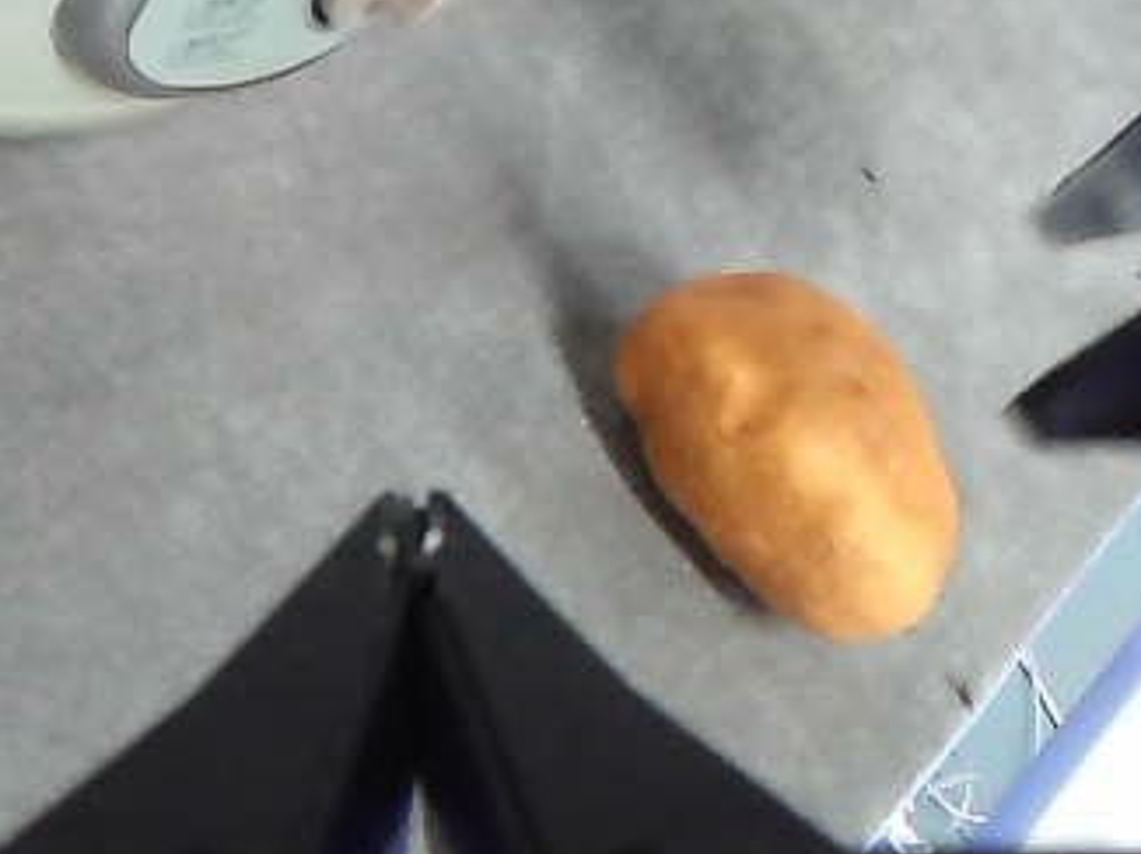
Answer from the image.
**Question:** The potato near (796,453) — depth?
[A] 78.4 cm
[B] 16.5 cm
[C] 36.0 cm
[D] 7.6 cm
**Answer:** C

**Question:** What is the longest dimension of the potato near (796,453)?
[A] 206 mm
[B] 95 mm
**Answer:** B

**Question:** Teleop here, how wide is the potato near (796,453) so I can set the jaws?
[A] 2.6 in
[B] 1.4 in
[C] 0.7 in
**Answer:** A

